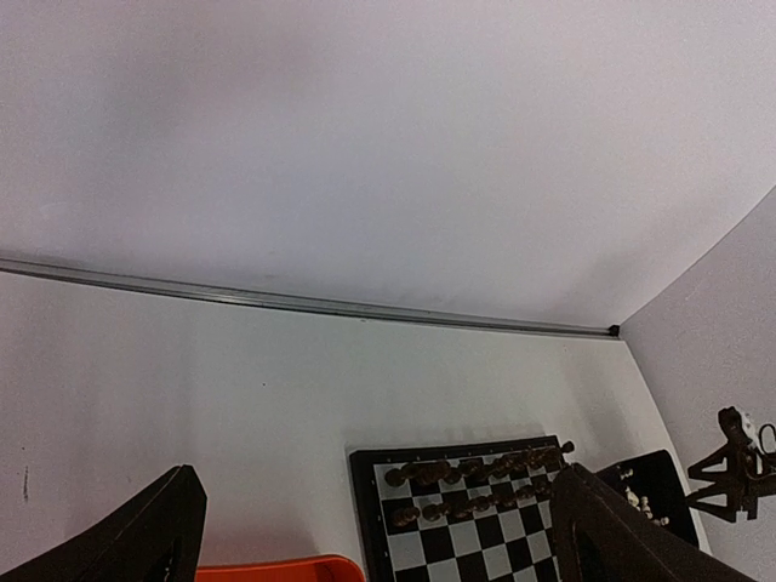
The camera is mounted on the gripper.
[request] How far are the pincers' tips from the board at (500,545)?
A. 1097 mm
B. 333 mm
C. 496 mm
D. 738 mm
[reply] B
[request] fingers -> the orange tray at (337,564): lateral, vertical, depth?
A. 27 mm to the left, 195 mm down, 75 mm forward
B. 27 mm to the right, 195 mm up, 75 mm forward
C. 27 mm to the right, 195 mm down, 75 mm forward
D. 27 mm to the left, 195 mm up, 75 mm forward
[reply] A
